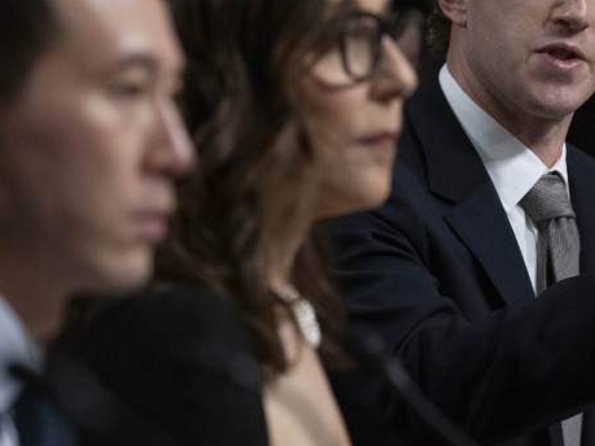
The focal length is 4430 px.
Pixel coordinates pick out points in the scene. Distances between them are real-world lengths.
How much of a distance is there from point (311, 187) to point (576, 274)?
165cm

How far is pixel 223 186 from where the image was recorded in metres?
4.09

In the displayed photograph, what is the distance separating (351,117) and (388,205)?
1.28 m

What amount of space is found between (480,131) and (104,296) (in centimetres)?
185

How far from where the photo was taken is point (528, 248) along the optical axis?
5.68 meters

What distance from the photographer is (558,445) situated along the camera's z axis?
5447mm

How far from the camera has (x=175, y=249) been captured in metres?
4.07

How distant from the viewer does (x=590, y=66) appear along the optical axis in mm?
5802

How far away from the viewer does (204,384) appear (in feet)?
12.6

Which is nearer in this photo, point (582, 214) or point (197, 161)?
point (197, 161)

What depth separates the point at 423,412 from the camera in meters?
3.66

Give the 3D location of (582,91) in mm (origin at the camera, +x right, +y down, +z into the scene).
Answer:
(372, -172, 5782)

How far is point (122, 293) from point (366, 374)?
54.4 inches

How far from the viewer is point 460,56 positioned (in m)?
5.92

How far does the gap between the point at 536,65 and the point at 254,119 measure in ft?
5.43

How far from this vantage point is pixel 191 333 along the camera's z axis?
152 inches

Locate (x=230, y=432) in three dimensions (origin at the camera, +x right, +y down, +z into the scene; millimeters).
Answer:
(-58, 181, 3838)

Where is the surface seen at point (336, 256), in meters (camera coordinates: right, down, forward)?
(0.04, 0.04, 5.04)

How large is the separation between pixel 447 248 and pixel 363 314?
22 centimetres

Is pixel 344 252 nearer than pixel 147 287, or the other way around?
pixel 147 287

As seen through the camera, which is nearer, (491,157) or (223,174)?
(223,174)
